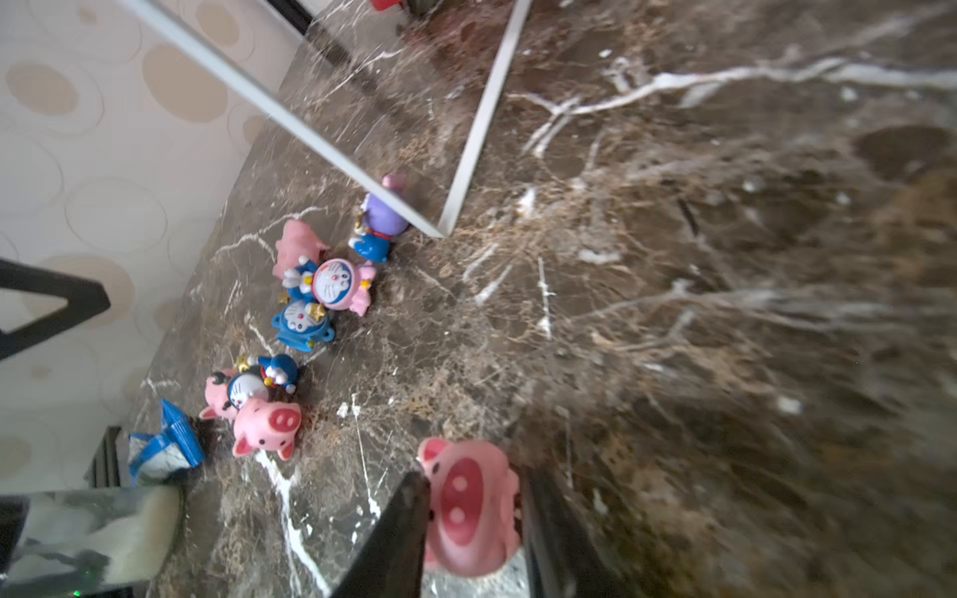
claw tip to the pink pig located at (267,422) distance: 0.153 metres
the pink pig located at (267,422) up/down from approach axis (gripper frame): down by 0.057 metres
